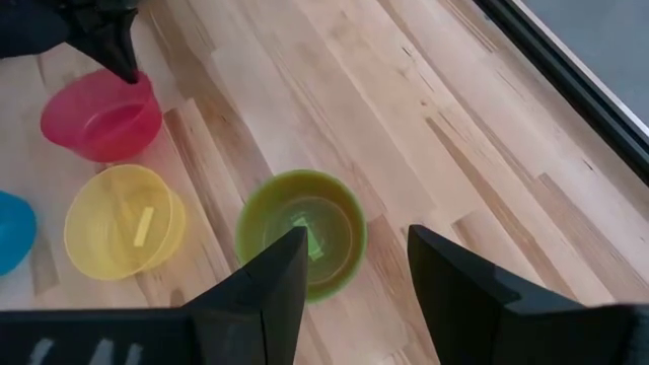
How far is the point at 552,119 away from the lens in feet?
1.19

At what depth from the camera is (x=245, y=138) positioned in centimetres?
39.9

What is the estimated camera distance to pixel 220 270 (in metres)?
0.36

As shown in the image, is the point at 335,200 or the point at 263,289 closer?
the point at 263,289

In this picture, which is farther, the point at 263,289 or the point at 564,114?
the point at 564,114

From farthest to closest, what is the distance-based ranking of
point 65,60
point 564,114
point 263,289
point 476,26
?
1. point 65,60
2. point 476,26
3. point 564,114
4. point 263,289

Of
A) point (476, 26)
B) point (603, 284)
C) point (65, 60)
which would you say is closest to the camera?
point (603, 284)

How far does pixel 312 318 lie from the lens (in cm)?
33.1

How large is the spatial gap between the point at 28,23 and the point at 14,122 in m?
0.25

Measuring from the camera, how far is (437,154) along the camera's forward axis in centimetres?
36.5

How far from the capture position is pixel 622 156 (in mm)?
342

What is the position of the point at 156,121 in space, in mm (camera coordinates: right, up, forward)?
(-212, 76, 401)

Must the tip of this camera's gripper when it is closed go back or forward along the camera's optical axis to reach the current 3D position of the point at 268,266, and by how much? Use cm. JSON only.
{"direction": "back", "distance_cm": 3.3}

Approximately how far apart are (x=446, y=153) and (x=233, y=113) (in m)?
0.26

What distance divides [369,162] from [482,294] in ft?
1.02

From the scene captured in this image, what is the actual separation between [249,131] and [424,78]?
219 mm

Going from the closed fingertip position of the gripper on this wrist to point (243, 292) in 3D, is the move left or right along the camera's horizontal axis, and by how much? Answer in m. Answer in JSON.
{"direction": "left", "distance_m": 0.027}

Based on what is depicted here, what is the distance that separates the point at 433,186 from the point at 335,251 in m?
0.13

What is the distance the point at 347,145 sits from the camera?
38.0 centimetres

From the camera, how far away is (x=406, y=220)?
1.142 feet

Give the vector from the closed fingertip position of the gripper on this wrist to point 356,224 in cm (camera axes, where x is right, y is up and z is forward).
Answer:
(1.6, -2.4, 22.8)

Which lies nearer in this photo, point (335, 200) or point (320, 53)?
point (335, 200)

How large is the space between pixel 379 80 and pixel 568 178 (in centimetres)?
23.2

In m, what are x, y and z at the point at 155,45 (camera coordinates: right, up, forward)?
(-0.244, 0.193, 0.457)

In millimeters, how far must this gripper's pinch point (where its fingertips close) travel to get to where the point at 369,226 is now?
245

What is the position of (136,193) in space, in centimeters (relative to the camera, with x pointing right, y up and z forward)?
(-23.2, -1.2, 39.1)

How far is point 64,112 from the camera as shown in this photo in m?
0.40
